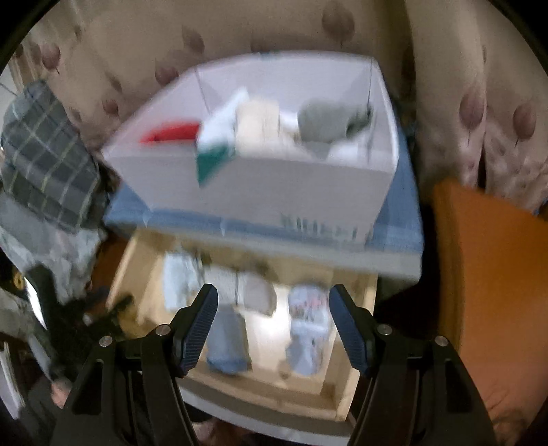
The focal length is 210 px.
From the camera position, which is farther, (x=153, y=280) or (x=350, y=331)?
(x=153, y=280)

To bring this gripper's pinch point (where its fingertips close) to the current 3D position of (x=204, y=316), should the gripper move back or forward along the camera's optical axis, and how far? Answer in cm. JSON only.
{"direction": "back", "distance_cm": 3.6}

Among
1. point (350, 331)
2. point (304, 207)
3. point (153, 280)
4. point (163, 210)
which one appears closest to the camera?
point (350, 331)

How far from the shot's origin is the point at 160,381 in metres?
0.048

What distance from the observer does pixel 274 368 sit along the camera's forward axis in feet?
0.851

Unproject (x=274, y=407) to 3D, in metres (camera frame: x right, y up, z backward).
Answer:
(0.003, -0.220, -0.193)

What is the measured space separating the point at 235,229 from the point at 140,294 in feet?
0.943

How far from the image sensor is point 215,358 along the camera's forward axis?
0.240m

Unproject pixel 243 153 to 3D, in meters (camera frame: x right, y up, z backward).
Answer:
(-0.018, 0.049, -0.131)

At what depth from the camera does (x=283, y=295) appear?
31.6 cm

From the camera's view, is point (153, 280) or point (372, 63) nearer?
point (372, 63)

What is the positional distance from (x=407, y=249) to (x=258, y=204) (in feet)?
0.495

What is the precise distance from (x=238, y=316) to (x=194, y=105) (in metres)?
0.346

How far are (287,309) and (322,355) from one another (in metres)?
0.089

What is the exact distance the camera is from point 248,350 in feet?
0.916

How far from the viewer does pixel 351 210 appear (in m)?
0.153

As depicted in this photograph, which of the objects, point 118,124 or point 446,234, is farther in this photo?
point 118,124

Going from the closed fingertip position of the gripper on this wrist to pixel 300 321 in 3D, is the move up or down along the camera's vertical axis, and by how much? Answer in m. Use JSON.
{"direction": "down", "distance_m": 0.090}

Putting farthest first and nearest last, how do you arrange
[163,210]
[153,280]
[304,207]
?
[153,280] → [163,210] → [304,207]

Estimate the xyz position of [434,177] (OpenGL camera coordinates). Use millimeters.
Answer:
(305, 96, -301)

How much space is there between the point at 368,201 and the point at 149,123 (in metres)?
0.282

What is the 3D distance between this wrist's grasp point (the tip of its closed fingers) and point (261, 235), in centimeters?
8.7

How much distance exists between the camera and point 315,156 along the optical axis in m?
0.121

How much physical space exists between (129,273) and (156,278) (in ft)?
0.193

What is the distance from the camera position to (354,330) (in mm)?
76

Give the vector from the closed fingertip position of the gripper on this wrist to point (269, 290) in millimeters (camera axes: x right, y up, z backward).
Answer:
(-5, -55, -181)

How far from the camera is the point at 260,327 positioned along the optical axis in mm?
296
